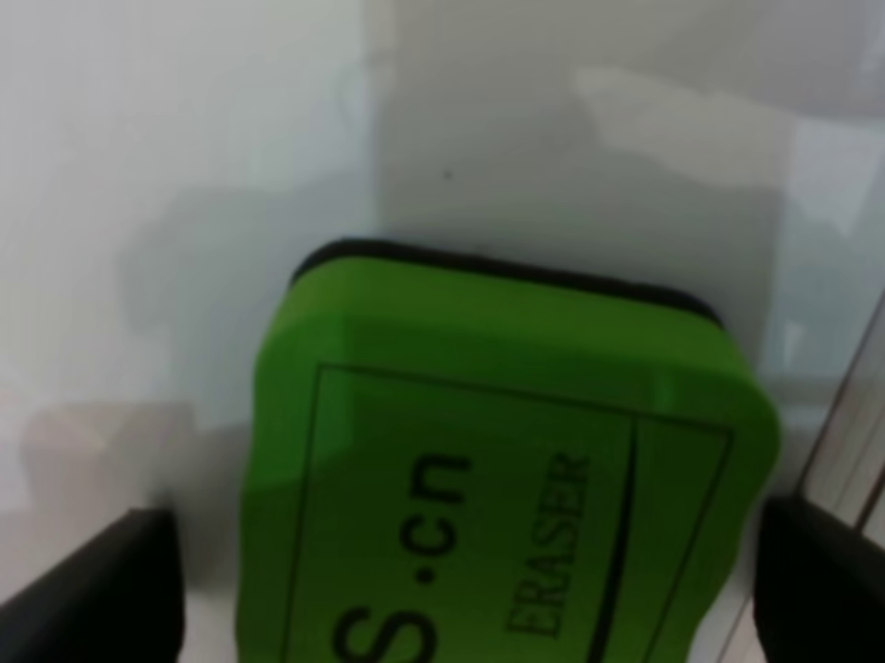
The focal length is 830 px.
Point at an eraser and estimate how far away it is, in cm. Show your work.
Location: (497, 470)
Edges: (252, 448), (770, 470)
Apparent size = sqrt((770 - 252)^2 + (470 - 448)^2) = 518 px
True size ≈ 5.6 cm
Distance = focal length * true size / apparent size = 830 * 5.6 / 518 = 9.0 cm
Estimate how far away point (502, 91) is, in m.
0.091
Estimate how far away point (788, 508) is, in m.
0.108
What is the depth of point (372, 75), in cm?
9.1
